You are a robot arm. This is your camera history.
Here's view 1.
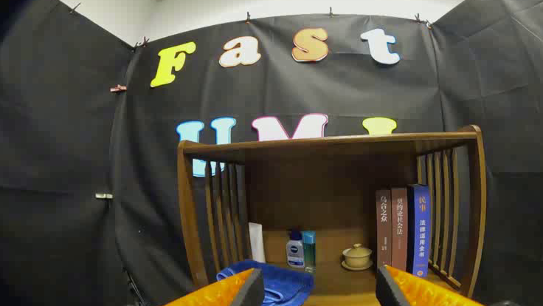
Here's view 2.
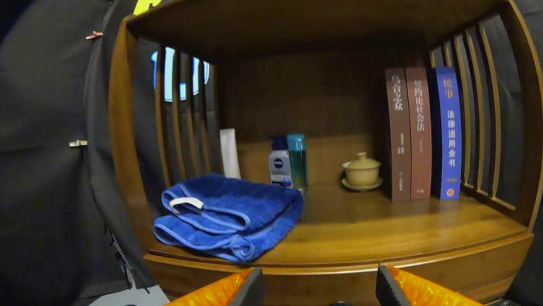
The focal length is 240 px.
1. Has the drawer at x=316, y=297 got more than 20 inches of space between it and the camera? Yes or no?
No.
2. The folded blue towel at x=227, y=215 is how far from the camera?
Approx. 11.8 inches.
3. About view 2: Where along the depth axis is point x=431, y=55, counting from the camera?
Approx. 17.7 inches.
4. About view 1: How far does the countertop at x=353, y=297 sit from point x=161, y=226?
Approx. 43.6 inches.
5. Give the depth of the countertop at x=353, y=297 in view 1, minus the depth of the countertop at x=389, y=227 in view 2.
5.1 inches.
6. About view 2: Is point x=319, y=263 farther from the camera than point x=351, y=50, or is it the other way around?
Point x=351, y=50.
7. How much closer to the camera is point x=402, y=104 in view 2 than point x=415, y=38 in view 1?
33.9 inches.
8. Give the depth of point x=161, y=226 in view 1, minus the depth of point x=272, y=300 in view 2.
37.5 inches.
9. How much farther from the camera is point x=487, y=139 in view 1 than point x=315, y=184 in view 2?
6.6 inches.
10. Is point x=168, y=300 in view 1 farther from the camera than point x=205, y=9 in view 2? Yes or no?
Yes.
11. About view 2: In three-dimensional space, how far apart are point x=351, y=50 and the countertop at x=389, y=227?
Approx. 18.4 inches.
